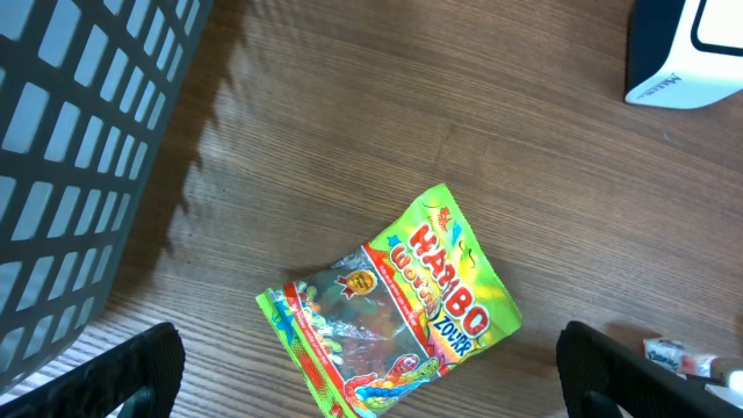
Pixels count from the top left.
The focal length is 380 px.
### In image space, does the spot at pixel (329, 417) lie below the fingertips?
Yes

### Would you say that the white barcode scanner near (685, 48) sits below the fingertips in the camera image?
No

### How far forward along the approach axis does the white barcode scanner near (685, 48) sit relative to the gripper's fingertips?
Around 25.5 centimetres

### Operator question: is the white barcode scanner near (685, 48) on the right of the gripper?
Yes

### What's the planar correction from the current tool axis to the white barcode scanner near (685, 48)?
Right by 25.0 centimetres and up by 5.7 centimetres

